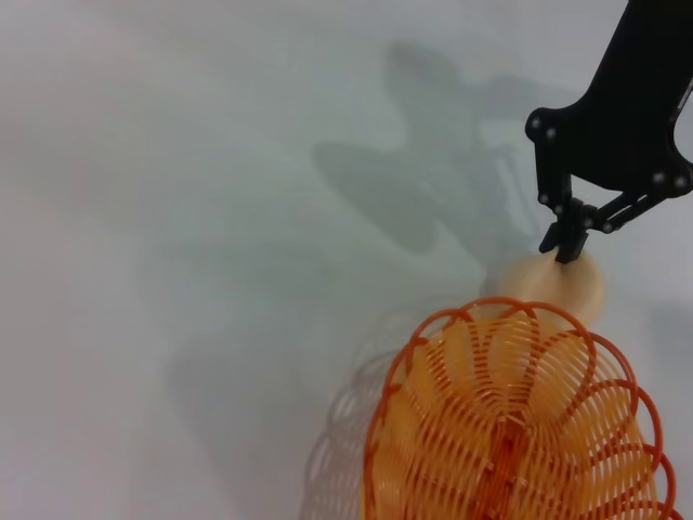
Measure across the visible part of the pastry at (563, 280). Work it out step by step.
Physical size ≈ 5.3 cm
Edge pixels: (517, 263), (604, 296)
Size in pixels = sqrt((604 - 517)^2 + (296 - 263)^2) = 93 px
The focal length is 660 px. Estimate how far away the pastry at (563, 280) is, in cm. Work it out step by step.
Distance from the camera = focal length * physical size / size in pixels = 660 * 5.3 / 93 = 37.6 cm
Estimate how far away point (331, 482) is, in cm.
29.7
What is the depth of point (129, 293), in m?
0.330
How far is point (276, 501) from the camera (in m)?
0.285
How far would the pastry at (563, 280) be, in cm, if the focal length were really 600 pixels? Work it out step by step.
Distance from the camera = focal length * physical size / size in pixels = 600 * 5.3 / 93 = 34.2 cm
